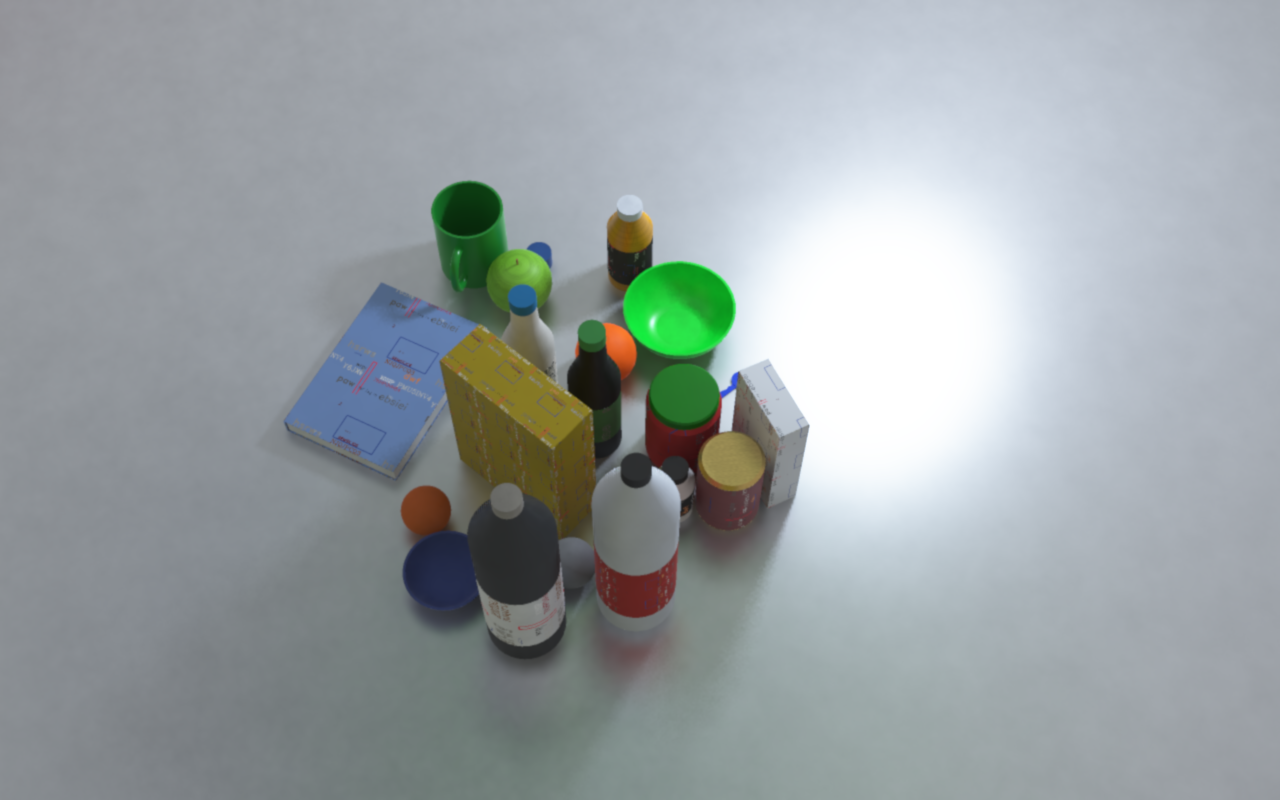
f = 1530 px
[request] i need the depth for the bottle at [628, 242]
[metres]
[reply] ~1.83m
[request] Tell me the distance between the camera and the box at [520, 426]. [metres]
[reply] ~1.57m
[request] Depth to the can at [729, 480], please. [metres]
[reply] ~1.66m
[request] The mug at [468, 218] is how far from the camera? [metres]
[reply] ~1.93m
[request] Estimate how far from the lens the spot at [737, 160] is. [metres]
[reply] ~2.02m
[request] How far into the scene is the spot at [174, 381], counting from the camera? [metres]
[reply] ~1.85m
